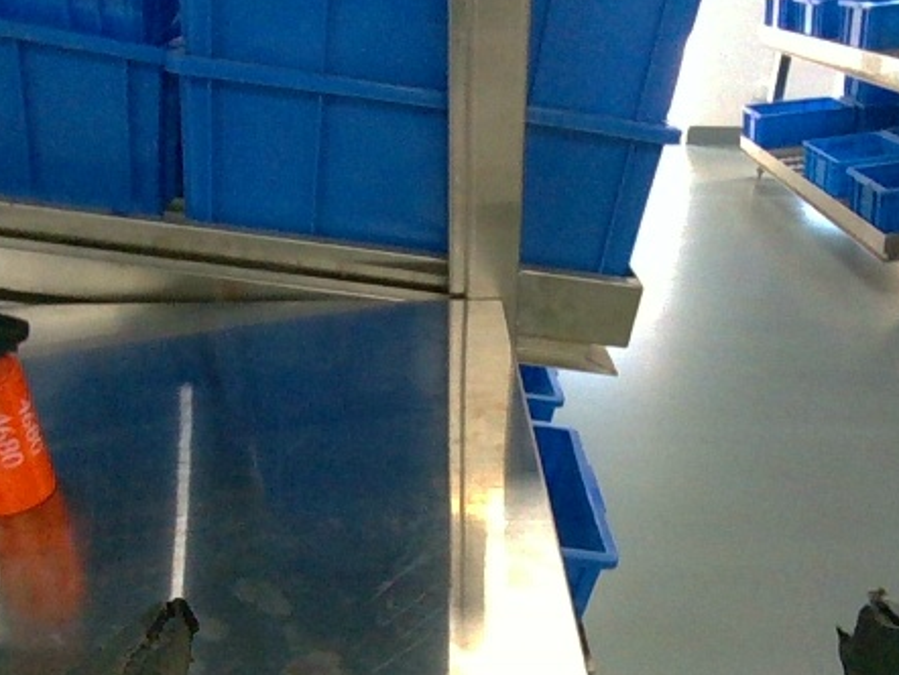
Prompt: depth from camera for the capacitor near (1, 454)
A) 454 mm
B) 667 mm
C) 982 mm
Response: A

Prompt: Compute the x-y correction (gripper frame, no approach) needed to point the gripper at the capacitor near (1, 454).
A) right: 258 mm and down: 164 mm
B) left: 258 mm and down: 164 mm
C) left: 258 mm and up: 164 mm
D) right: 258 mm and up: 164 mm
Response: B

